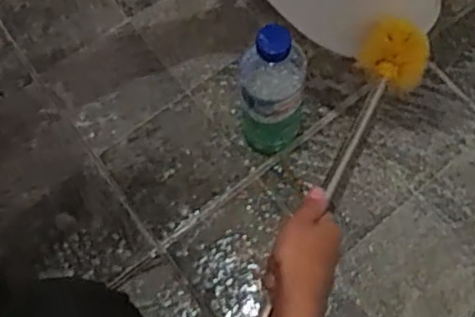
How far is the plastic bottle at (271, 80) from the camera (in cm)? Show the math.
Endpoints: (277, 23), (264, 155)
True span ≈ 14.0 cm
Span in the image = √((277 − 264)² + (155 − 23)²) = 133 px
Focal length ≈ 610 px
Distance = focal length × true span ÷ span in the image = 610 × 14.0 ÷ 133 = 64.2 cm
